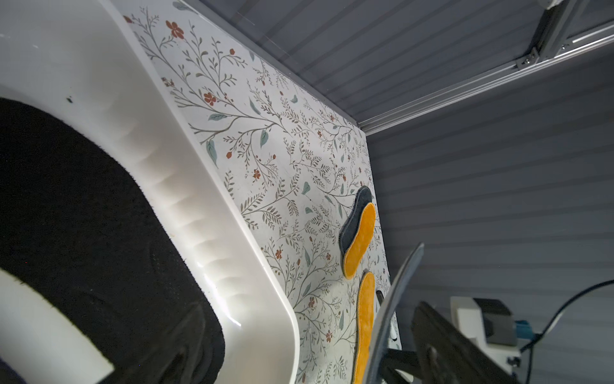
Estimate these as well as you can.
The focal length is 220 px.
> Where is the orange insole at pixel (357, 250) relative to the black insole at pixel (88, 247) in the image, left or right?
Right
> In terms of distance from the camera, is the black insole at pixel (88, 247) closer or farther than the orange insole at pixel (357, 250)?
Closer
